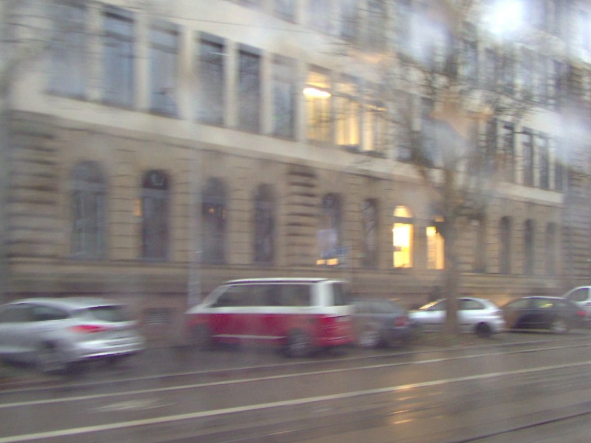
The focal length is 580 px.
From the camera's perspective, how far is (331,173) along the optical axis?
23863 mm

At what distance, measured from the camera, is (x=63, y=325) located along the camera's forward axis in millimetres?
11151

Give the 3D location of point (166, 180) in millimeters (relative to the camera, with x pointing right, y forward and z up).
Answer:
(-4440, 19796, 1329)

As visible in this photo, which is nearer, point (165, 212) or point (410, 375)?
point (410, 375)

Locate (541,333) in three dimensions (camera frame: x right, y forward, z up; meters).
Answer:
(9.71, 23.20, -4.28)

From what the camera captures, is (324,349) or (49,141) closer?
(324,349)

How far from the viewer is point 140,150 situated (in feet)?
62.2

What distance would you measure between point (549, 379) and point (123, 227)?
13245mm

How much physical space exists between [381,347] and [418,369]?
4794mm

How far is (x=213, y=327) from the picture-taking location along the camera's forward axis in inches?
620

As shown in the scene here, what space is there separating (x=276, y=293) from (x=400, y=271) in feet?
40.5

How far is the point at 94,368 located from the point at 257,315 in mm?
5074

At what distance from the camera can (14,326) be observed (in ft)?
38.1

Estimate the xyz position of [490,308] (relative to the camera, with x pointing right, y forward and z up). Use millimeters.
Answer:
(6601, 19919, -2877)

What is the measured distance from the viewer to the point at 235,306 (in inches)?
606

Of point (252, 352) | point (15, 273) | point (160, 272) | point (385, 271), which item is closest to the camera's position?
point (252, 352)

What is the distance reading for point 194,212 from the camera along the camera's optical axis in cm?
2018

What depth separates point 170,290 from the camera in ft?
62.3

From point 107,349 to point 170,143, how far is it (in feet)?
32.0

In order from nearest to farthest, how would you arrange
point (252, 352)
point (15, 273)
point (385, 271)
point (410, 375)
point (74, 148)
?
point (410, 375) < point (252, 352) < point (15, 273) < point (74, 148) < point (385, 271)

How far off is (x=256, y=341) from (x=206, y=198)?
21.1 feet

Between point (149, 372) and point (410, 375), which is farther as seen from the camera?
point (149, 372)

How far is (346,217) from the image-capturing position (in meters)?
24.4
